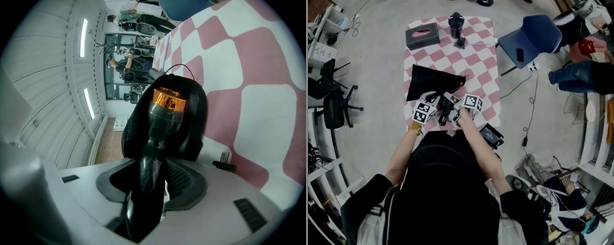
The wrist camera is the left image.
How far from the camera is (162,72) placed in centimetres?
28.6

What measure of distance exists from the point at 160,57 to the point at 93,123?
3867 mm

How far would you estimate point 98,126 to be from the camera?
11.368 ft

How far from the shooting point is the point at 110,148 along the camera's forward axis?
2.915 meters

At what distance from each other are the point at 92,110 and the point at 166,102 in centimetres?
324.8

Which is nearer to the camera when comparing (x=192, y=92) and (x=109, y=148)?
(x=192, y=92)

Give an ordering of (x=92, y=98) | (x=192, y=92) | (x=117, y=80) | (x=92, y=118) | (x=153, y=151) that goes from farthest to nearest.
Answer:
1. (x=117, y=80)
2. (x=92, y=98)
3. (x=92, y=118)
4. (x=192, y=92)
5. (x=153, y=151)

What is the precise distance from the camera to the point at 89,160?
1967mm

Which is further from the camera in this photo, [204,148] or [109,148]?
[109,148]

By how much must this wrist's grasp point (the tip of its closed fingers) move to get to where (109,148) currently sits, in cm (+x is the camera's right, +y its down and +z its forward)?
(-195.1, 116.8, 280.3)

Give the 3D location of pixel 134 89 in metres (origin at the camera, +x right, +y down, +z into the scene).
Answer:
(-0.919, -1.691, 3.526)

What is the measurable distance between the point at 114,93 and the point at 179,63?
14.649ft

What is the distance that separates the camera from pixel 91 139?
272.6 centimetres

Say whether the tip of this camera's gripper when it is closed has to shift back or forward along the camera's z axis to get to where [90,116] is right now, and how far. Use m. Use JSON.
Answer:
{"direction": "forward", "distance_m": 2.198}

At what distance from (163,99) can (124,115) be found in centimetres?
463.3

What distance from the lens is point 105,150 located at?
2.781 meters

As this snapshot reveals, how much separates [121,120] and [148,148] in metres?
4.317

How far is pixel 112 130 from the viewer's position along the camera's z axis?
368.5 centimetres

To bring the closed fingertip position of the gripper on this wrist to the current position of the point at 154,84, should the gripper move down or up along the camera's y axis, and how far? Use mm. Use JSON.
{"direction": "up", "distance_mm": 106}

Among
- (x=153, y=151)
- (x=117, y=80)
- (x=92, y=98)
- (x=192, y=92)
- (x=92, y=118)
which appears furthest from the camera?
(x=117, y=80)

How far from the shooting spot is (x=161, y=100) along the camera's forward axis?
0.084 m

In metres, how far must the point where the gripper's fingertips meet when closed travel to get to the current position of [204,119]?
0.120

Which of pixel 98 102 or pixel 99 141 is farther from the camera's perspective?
pixel 98 102

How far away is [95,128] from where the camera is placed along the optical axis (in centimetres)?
305.5

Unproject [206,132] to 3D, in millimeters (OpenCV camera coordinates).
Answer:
(101, 20, 115)

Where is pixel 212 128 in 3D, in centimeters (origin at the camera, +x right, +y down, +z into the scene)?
(10.4, 1.2, 10.4)

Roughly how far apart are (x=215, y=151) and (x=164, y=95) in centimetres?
12.2
